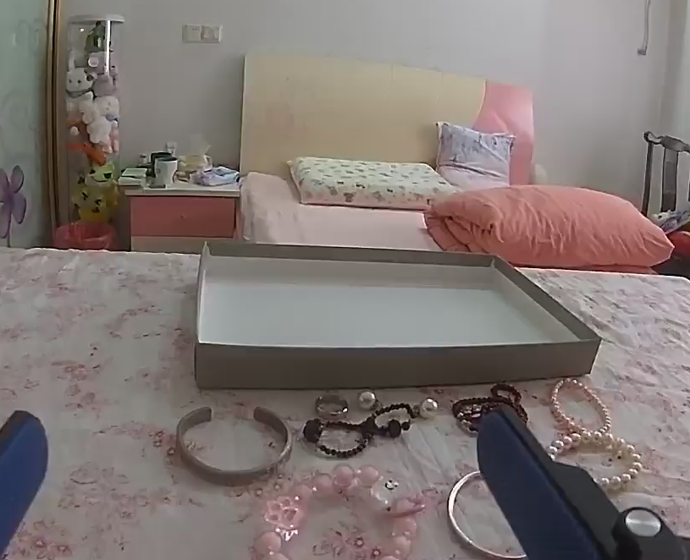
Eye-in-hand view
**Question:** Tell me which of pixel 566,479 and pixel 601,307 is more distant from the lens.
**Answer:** The farther one is pixel 601,307.

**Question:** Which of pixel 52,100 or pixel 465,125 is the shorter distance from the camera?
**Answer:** Closer: pixel 52,100

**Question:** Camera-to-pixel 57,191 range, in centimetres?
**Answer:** It's about 217cm away.

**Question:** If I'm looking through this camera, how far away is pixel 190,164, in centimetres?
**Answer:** It's roughly 215cm from the lens.

